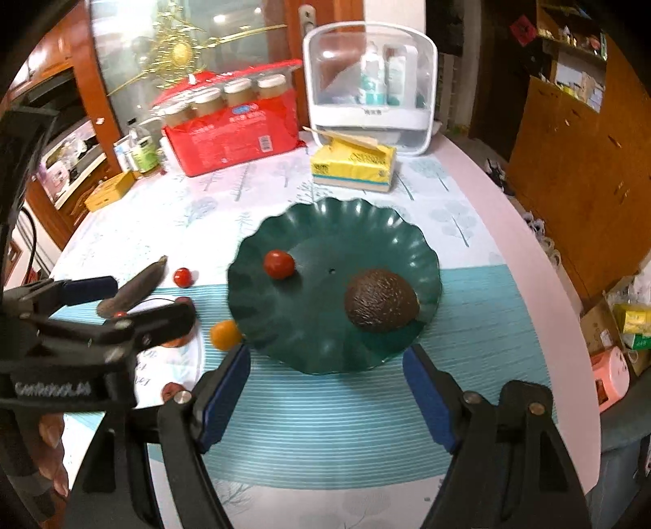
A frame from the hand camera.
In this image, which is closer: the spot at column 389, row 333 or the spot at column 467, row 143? the spot at column 389, row 333
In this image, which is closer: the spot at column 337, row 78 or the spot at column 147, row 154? the spot at column 337, row 78
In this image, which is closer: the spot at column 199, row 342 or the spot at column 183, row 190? the spot at column 199, row 342
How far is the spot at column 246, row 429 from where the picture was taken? 19.2 cm
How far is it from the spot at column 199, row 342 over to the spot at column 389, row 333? 20.4 cm
